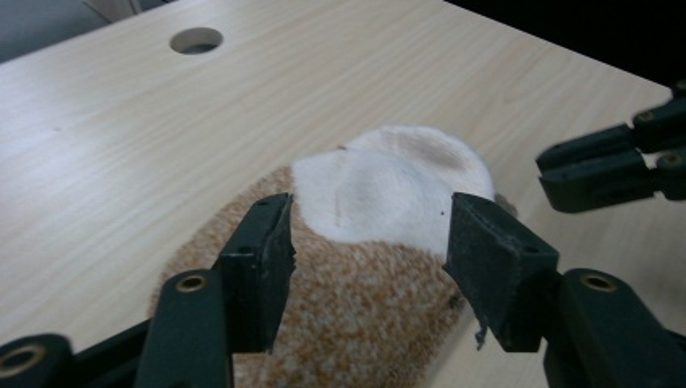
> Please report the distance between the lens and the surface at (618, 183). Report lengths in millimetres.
About 153 mm.
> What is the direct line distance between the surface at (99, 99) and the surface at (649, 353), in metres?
Roughly 0.340 m in a straight line.
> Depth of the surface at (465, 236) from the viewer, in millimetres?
93 mm.
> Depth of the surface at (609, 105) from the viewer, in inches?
It's roughly 12.0 in from the lens.
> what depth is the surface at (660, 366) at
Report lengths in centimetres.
Its depth is about 4.8 cm.
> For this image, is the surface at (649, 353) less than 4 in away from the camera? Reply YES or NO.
YES
